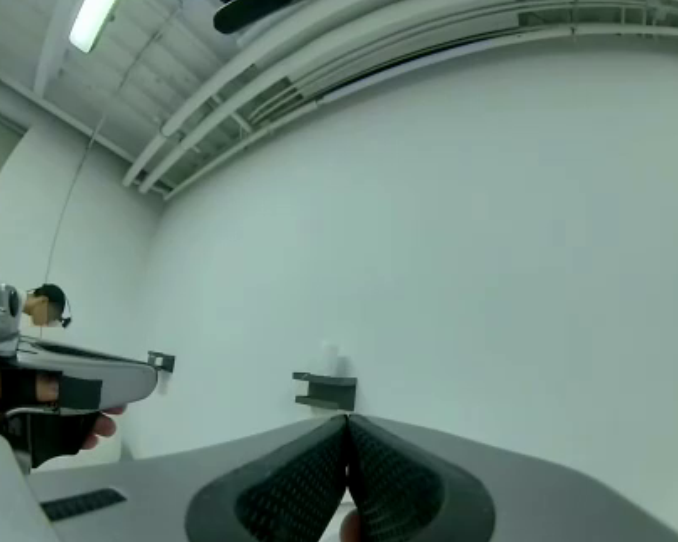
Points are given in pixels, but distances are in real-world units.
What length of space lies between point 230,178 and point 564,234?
1.853 m

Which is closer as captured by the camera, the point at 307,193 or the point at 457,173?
the point at 457,173

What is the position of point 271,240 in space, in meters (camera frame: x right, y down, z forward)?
(-0.306, -0.138, 1.124)

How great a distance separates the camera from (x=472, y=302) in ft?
1.951

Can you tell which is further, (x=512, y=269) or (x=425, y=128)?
(x=425, y=128)

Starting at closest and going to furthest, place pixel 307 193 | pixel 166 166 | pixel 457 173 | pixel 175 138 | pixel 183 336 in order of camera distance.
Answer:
pixel 457 173 < pixel 307 193 < pixel 183 336 < pixel 175 138 < pixel 166 166

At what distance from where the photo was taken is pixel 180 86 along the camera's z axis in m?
1.463

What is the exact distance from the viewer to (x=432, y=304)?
649 mm

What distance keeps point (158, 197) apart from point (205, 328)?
2042mm

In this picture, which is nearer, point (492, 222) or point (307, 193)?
point (492, 222)

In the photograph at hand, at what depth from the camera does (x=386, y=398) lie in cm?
60.8

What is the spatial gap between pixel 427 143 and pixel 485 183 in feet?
1.016

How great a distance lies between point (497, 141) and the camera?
736 mm

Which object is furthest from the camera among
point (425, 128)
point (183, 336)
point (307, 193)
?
point (183, 336)

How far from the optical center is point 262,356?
884mm

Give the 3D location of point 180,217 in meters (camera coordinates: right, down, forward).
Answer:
(-1.344, -0.469, 1.958)

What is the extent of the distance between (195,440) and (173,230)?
5.493 feet

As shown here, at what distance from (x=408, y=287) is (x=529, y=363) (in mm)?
372

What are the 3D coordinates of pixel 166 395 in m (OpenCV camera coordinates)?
(-0.944, 0.654, 1.134)

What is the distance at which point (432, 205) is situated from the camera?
2.533 ft

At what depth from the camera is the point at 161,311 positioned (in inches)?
59.07

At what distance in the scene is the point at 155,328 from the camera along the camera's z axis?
1479mm

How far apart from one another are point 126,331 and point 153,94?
1.929 meters
